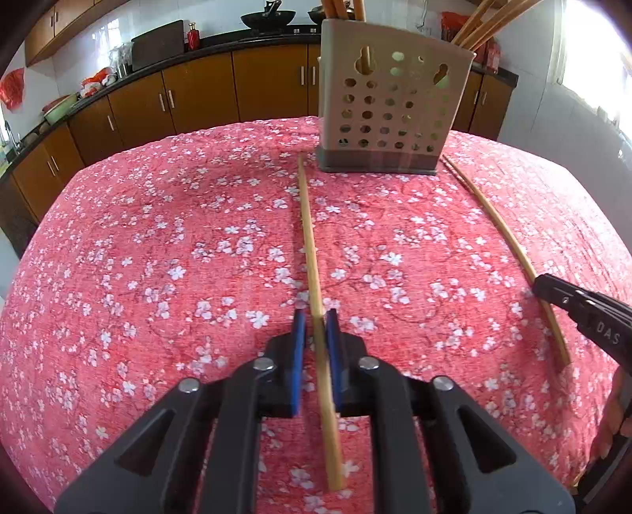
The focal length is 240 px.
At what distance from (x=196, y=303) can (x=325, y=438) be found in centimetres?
10.6

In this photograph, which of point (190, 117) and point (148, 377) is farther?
point (190, 117)

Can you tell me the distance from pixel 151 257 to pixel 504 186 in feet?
1.289

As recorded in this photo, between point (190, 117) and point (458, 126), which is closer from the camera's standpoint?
point (190, 117)

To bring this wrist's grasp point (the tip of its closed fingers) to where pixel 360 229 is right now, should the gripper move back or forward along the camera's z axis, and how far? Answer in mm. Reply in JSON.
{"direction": "forward", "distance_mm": 46}

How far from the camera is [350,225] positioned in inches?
7.00

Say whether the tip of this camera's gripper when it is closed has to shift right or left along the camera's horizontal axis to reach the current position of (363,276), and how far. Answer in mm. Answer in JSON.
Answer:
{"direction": "right", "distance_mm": 31}

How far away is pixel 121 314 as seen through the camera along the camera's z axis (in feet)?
0.411

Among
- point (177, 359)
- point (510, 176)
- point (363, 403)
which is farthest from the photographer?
point (510, 176)

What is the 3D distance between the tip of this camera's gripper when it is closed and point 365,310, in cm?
3.0

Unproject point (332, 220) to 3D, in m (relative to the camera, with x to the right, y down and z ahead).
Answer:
(0.013, -0.029, 0.181)

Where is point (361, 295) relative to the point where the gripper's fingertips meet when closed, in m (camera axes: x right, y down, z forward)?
(0.028, -0.013, 0.012)

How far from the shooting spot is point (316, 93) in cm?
109.2

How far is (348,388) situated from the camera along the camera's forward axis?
71 mm

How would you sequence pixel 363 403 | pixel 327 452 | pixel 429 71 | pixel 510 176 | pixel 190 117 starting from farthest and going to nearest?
pixel 190 117, pixel 510 176, pixel 429 71, pixel 327 452, pixel 363 403

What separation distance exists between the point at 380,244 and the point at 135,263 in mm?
187

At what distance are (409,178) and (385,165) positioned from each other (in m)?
0.027

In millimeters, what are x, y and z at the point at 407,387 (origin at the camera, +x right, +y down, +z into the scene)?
(31, 44, 70)

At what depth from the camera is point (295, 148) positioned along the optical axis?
0.252 meters

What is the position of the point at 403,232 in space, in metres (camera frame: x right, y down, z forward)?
(0.067, -0.020, 0.175)

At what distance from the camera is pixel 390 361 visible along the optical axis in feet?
0.384

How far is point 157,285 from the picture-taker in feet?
0.465

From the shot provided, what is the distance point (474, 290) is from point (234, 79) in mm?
1331

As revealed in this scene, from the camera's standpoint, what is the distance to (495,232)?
0.181 meters

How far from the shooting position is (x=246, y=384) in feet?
0.217

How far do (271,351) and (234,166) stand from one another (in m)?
0.206

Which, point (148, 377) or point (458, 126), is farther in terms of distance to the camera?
point (458, 126)
